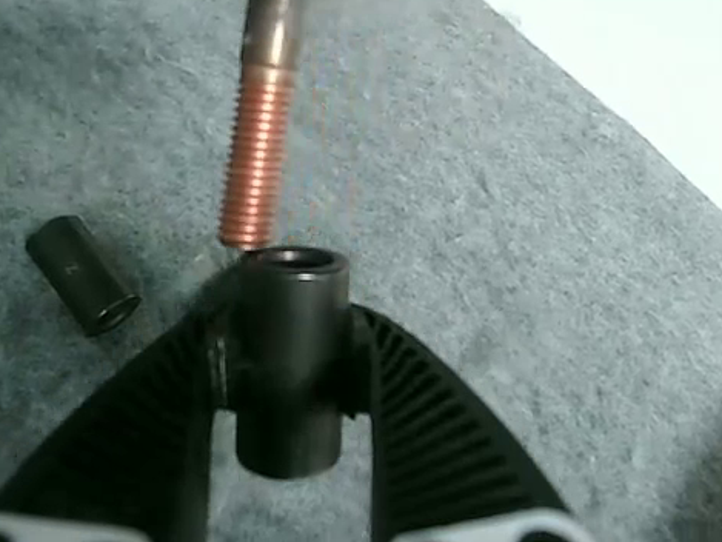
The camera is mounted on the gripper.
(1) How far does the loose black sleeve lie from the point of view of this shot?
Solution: 0.201 meters
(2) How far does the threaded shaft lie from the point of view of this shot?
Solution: 0.117 meters
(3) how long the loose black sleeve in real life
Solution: 0.037 meters
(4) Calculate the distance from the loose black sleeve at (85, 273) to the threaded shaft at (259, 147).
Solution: 0.107 meters
